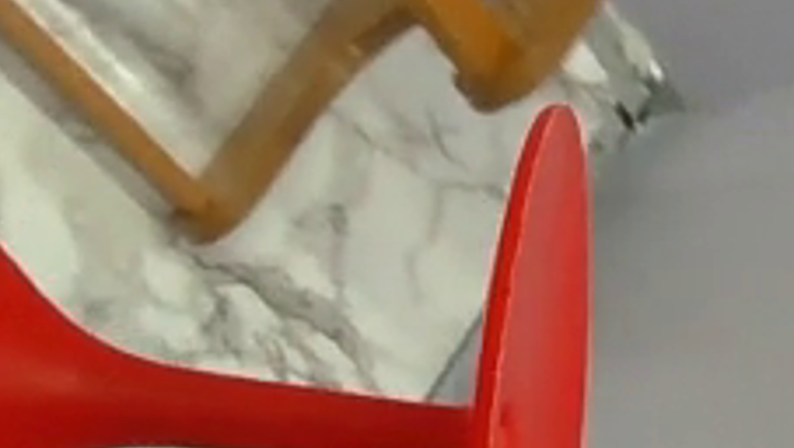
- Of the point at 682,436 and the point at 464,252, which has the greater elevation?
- The point at 682,436
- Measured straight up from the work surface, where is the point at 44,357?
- 0.329 m
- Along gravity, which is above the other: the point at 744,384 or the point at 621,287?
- The point at 744,384
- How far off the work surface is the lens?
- 0.473 m
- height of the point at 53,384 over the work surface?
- 0.330 m
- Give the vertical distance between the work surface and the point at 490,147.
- 0.000 m
